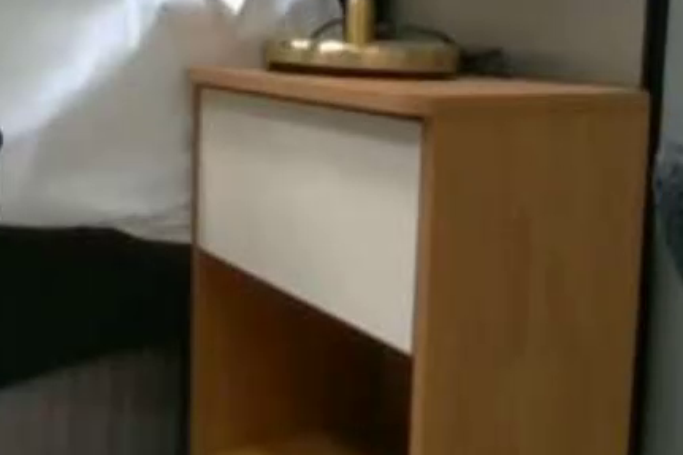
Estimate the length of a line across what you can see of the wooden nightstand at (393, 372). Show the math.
True size ~ 48.4 cm
Edge pixels: (192, 364), (629, 383)
Apparent size = sqrt((629 - 192)**2 + (383 - 364)**2) = 437 px
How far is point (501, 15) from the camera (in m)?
0.944
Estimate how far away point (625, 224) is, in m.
0.761
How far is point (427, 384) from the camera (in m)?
0.622
